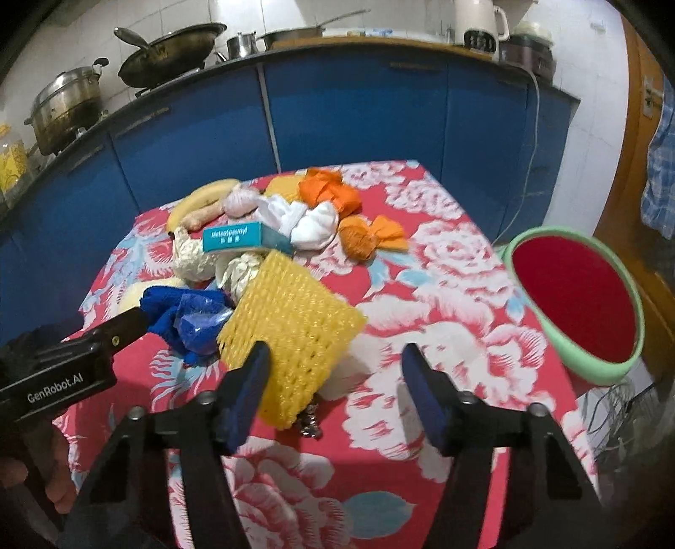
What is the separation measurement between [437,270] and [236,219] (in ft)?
0.87

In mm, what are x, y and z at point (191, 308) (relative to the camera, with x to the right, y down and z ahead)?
(-102, 20, 164)

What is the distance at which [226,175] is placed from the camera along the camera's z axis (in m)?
0.54

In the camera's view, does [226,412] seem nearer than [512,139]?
Yes

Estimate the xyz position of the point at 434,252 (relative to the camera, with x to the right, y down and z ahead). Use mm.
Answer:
(98, -28, 245)

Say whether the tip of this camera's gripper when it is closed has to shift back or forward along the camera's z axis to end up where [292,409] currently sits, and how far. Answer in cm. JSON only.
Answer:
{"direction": "back", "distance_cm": 1.8}

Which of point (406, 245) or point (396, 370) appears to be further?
point (406, 245)

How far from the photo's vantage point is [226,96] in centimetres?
41.2

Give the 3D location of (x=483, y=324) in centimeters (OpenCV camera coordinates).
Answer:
(11.7, 3.5, 17.9)

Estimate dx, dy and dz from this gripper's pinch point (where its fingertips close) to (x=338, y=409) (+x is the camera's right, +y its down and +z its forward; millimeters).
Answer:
(1, 45, 20)

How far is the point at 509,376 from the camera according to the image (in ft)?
0.48

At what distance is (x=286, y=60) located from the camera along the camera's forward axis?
0.39m

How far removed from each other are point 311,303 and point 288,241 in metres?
0.13

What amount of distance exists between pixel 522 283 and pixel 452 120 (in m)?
0.51

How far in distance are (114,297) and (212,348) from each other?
21.8cm

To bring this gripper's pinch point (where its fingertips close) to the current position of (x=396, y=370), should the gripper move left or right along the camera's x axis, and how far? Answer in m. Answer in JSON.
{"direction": "right", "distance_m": 0.040}

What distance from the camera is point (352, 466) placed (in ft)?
0.40

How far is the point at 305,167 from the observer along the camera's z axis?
58.3cm

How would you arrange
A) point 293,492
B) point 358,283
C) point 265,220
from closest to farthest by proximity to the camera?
point 293,492, point 358,283, point 265,220

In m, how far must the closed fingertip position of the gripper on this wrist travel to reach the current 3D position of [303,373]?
0.02

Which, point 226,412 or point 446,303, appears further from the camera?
point 446,303

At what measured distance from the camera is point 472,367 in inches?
6.18

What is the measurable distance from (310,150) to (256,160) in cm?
12.7

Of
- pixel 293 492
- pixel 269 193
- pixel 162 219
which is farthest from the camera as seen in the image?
pixel 162 219

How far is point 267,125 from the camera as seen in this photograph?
0.49m

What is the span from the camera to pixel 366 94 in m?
0.49

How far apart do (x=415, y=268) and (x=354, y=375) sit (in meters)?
0.12
